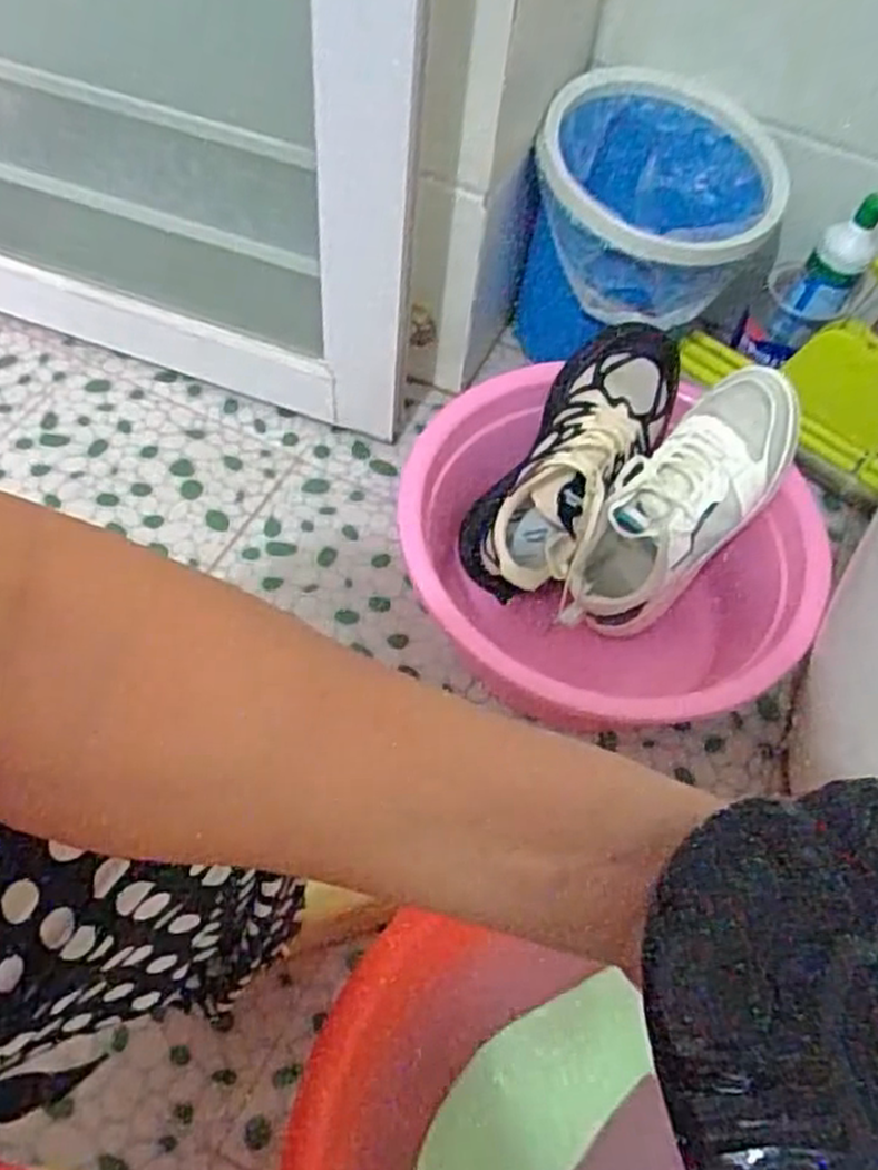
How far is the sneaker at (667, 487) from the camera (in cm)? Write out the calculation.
Edges: (791, 384), (565, 622)
Real size across the view ≈ 31.9 cm
Size in the image = √((791 - 565)² + (622 - 384)²) = 328 px
Focal length ≈ 870 px
Distance = focal length × real size / size in the image = 870 × 31.9 / 328 = 84.6 cm
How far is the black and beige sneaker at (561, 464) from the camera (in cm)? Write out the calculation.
Edges: (659, 330), (490, 593)
Real size across the view ≈ 31.0 cm
Size in the image = √((659 - 490)² + (593 - 330)²) = 313 px
Distance = focal length × real size / size in the image = 870 × 31.0 / 313 = 86.2 cm
